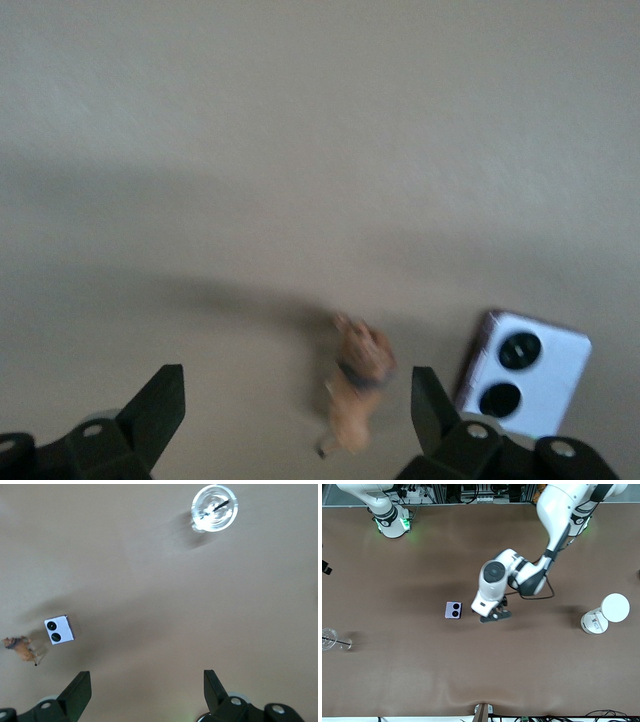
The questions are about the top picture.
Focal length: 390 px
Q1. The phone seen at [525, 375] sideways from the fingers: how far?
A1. 15 cm right

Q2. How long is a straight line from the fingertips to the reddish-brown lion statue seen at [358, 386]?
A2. roughly 8 cm

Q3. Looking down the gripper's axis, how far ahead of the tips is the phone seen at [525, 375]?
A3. roughly 11 cm

